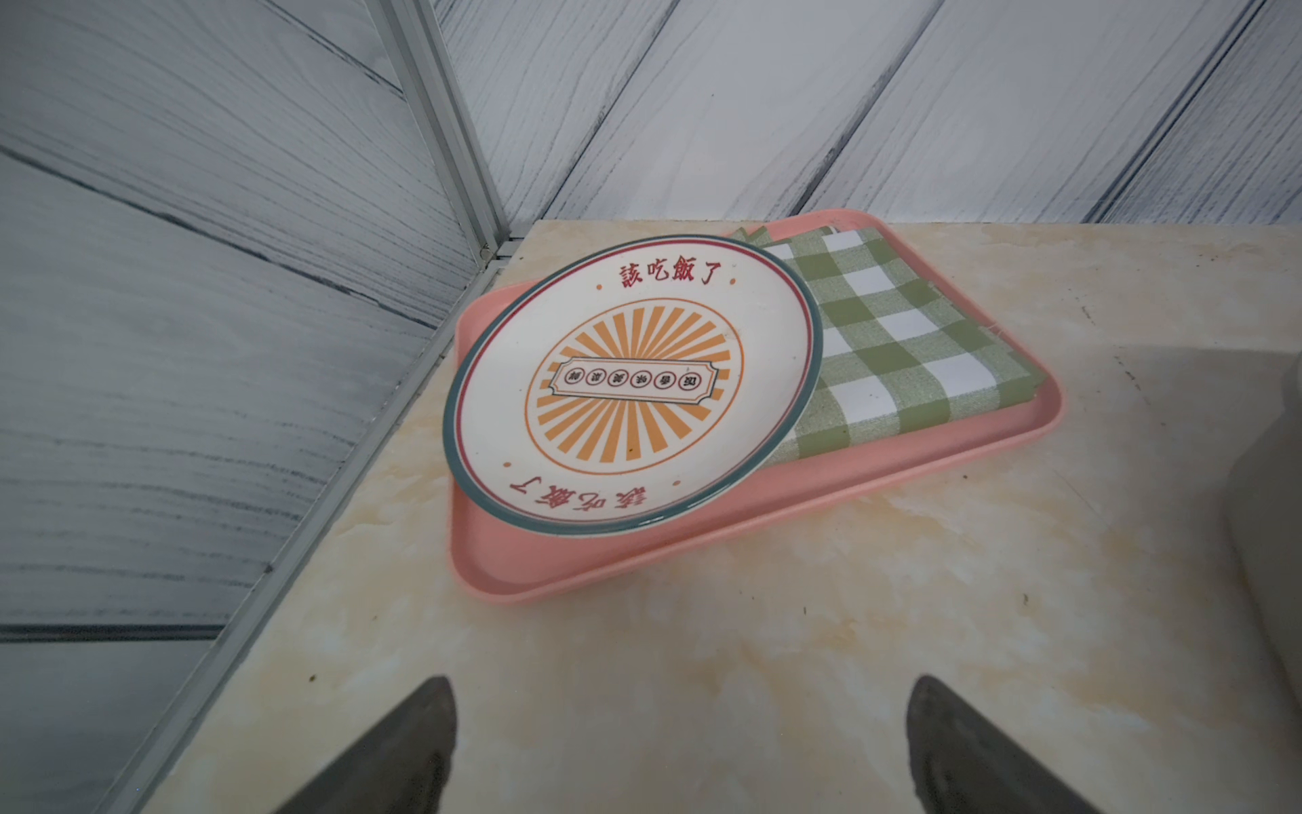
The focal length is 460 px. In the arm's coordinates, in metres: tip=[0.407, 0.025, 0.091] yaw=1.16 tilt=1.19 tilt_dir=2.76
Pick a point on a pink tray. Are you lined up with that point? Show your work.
Pink tray: pixel (508, 564)
Going straight down, the gripper lands at: (680, 752)
Error right in the picture ~ -0.074 m
Error up in the picture ~ 0.065 m
Picture right, in the arm's axes = (cos(yaw), sin(yaw)) = (cos(1.16), sin(1.16)) = (0.399, 0.917)
Picture up, in the arm's axes = (-sin(yaw), cos(yaw)) = (-0.917, 0.399)
Move = error right * picture right + error up * picture up = -0.074 * (0.399, 0.917) + 0.065 * (-0.917, 0.399) = (-0.089, -0.042) m
Goal = tip + move = (0.407, 0.025) + (-0.089, -0.042) = (0.318, -0.017) m
Distance to move = sqrt((-0.089)**2 + (-0.042)**2) = 0.098 m
Lined up (within 0.02 m)? 0.098 >= 0.02, so no
